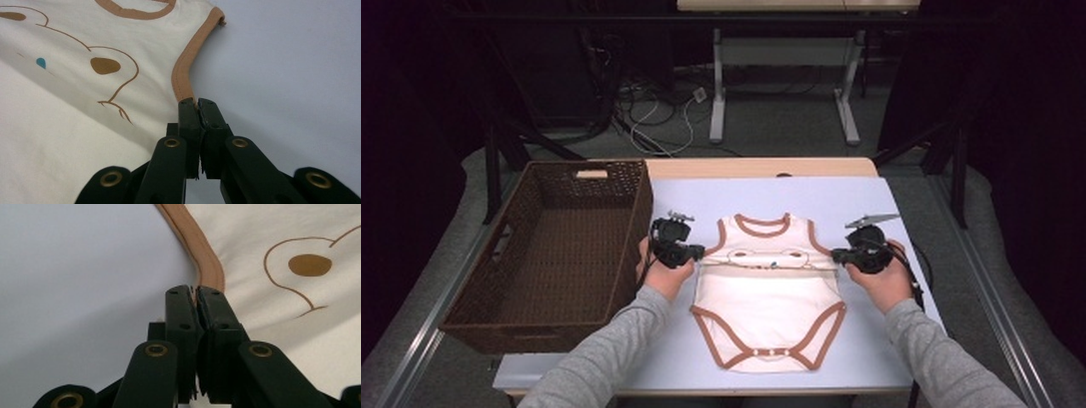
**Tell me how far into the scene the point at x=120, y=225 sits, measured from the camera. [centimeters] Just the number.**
16.3

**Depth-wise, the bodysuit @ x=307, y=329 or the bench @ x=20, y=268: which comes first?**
bench

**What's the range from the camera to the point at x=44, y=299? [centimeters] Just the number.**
13.7

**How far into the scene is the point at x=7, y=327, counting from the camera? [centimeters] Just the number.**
12.8

